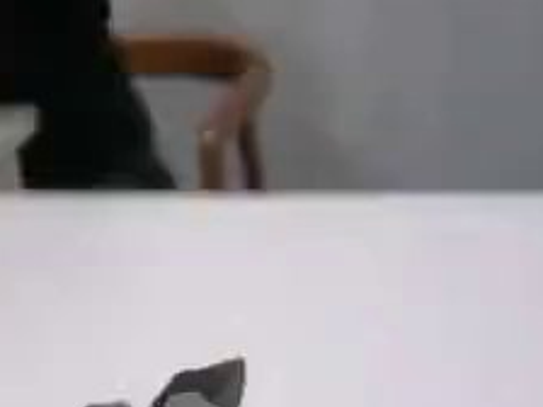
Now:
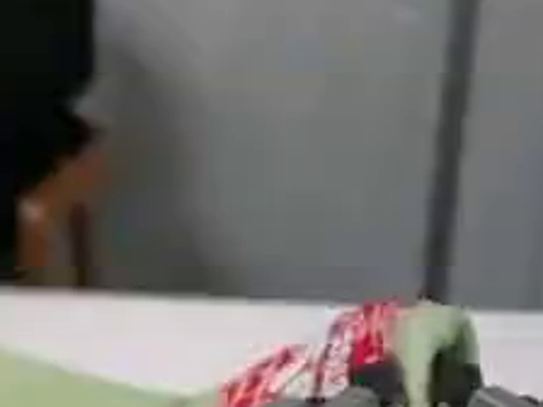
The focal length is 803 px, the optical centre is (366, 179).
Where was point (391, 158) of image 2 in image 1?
[537, 63]
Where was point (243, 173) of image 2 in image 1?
[391, 88]
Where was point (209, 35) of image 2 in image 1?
out of view
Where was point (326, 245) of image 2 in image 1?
[476, 155]
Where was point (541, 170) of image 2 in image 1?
out of view
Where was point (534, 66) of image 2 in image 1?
out of view
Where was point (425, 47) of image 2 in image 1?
out of view
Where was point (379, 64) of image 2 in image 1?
out of view
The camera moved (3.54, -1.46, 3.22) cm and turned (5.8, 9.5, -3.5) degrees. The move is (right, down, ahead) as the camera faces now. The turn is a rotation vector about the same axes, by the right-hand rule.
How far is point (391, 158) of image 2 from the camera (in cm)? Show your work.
In image 1: (537, 63)
Lens distortion: small
Without the rotation = (537, 63) rotated by (-5.8, -9.5, 3.5) degrees = (405, 153)
Shift in x = 405 - 391 = 14 px
Pixels from centre = 405 - 366 = 39 px
Depth = (focal length · move right - pixels from centre · move ahead) / shift = (803 · 3.54 - 39 · 3.22) / 14 = (2842.62 - 125.58) / 14 = 2717.04 / 14 = 194.1 cm
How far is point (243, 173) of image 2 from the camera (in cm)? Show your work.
In image 1: (391, 88)
Lens distortion: small
Without the rotation = (391, 88) rotated by (-5.8, -9.5, 3.5) degrees = (260, 167)
Shift in x = 260 - 243 = 17 px
Pixels from centre = 260 - 366 = -106 px
Depth = (focal length · move right - pixels from centre · move ahead) / shift = (803 · 3.54 - (-106) · 3.22) / 17 = (2842.62 - (-341.32)) / 17 = 3183.94 / 17 = 187.3 cm
